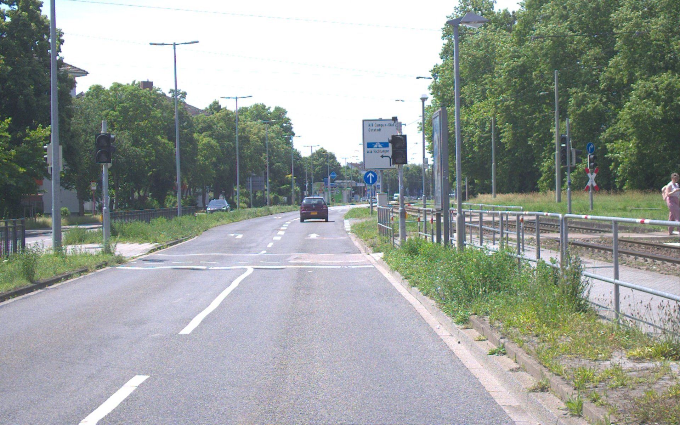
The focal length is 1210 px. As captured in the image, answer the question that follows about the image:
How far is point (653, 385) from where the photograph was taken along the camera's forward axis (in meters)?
7.83

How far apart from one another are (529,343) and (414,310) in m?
5.48

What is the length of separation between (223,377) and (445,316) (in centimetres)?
536

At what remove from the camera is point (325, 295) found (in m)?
18.0

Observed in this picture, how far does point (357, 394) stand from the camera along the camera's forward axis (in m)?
9.20

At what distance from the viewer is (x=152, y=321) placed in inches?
572

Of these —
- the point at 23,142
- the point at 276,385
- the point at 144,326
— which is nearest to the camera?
the point at 276,385

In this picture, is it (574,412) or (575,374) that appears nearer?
(574,412)

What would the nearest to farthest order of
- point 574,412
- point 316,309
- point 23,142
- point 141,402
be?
point 574,412
point 141,402
point 316,309
point 23,142

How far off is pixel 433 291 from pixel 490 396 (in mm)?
7700

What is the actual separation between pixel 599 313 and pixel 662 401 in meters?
4.52

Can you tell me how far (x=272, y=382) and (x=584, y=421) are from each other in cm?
296

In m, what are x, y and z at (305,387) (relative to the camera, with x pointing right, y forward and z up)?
(-0.25, 9.41, -1.38)

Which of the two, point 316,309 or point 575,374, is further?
point 316,309

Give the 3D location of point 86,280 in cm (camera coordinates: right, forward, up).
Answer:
(-435, 2099, -125)

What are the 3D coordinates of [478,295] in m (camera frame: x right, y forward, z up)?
(1.57, 13.58, -0.97)

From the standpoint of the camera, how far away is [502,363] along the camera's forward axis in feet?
33.2

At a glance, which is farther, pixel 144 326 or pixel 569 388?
pixel 144 326

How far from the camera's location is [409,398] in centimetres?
892

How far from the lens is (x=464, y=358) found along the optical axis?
1109 centimetres

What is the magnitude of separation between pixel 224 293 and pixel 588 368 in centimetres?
1101

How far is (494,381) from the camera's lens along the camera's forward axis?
974 centimetres

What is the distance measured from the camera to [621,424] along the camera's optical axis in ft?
21.8
